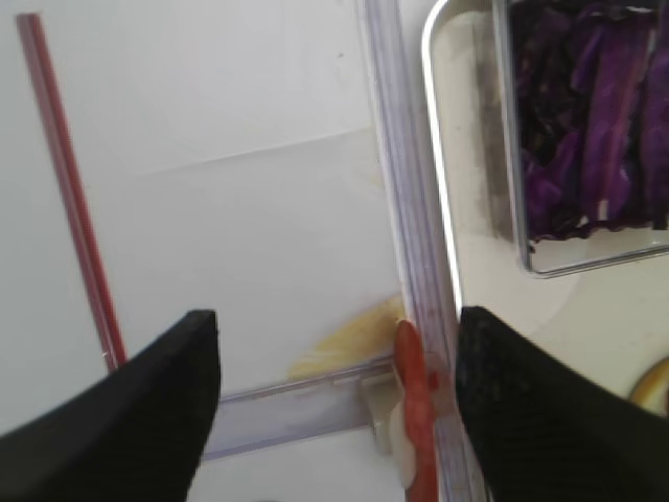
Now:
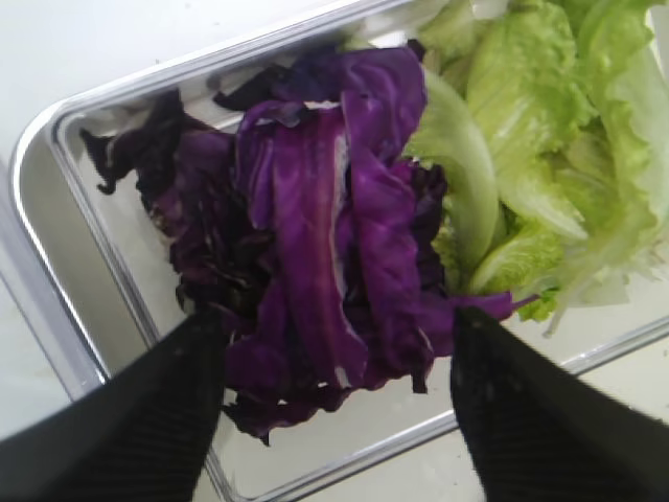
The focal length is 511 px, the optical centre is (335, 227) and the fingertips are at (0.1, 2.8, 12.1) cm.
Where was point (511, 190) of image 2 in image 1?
out of view
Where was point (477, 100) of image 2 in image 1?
out of view
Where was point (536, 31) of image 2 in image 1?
out of view
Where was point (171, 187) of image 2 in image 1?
[521, 48]
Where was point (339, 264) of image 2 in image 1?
[629, 121]
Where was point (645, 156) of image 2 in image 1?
out of view
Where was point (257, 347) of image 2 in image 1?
[542, 181]
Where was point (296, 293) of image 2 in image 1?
[593, 136]
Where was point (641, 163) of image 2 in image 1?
out of view
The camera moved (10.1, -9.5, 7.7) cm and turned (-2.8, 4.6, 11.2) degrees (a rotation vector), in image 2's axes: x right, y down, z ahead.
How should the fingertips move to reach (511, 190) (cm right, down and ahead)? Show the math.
Same point in image 1: out of view, so can't triangulate
Depth ≈ 17.4 cm
Right of the camera = (x - centre x) * depth / focal length = (511 - 335) * 17.4 / 511 = 6.0 cm
Down from the camera = (y - centre y) * depth / focal length = (190 - 227) * 17.4 / 511 = -1.3 cm
Offset = (right, down, depth) - fingertips = (6.0, -1.3, 17.4) - (0.1, 2.8, 12.1) = (5.9, -4.1, 5.3) cm
Between the fingers? no
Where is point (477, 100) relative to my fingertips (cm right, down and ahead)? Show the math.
Same point in image 1: out of view, so can't triangulate
Depth ≈ 16.3 cm
Right of the camera = (x - centre x) * depth / focal length = (477 - 335) * 16.3 / 511 = 4.5 cm
Down from the camera = (y - centre y) * depth / focal length = (100 - 227) * 16.3 / 511 = -4.1 cm
Offset = (right, down, depth) - fingertips = (4.5, -4.1, 16.3) - (0.1, 2.8, 12.1) = (4.4, -6.9, 4.2) cm
Between the fingers? no
